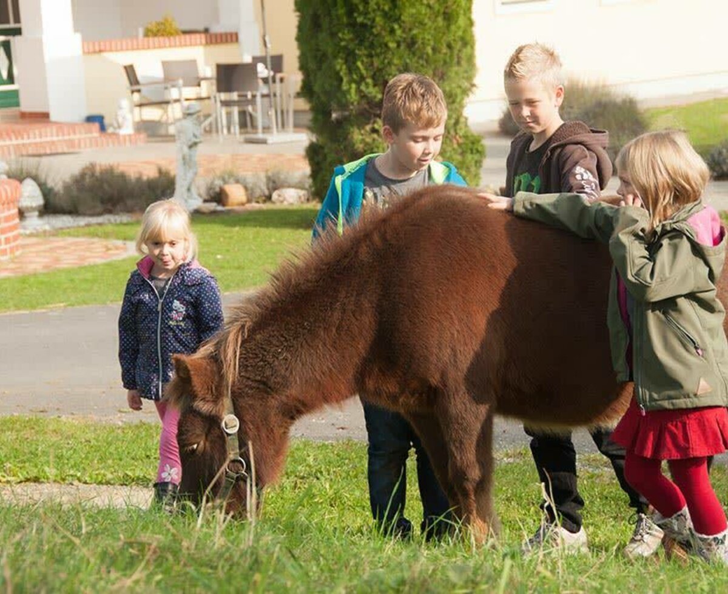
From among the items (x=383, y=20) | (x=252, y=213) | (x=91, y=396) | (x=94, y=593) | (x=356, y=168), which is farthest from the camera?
(x=252, y=213)

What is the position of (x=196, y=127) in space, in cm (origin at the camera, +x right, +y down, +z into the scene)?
(-235, -239, 1667)

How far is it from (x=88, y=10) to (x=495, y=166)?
16.2 m

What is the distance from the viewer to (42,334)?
34.1 feet

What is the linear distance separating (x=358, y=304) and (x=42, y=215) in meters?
13.4

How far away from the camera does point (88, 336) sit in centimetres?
1030

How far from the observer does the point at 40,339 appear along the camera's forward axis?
10.2 meters

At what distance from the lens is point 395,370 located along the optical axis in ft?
14.6

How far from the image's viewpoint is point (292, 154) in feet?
71.8

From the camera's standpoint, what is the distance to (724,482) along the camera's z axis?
237 inches

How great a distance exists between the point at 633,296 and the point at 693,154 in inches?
24.5

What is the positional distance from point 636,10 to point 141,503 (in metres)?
24.5

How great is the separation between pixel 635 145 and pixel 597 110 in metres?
16.7

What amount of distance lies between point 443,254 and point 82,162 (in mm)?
17919

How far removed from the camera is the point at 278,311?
180 inches

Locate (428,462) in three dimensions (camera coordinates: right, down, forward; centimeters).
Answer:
(29, 75, 537)

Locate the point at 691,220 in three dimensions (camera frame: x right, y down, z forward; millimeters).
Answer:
(1215, -282, 4387)

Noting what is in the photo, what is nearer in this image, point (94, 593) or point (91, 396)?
point (94, 593)

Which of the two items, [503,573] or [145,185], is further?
[145,185]

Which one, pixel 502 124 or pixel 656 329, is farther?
pixel 502 124

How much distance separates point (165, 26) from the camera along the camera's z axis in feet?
93.6

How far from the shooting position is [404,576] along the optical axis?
3309mm

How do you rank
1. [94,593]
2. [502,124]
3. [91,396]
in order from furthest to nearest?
[502,124], [91,396], [94,593]
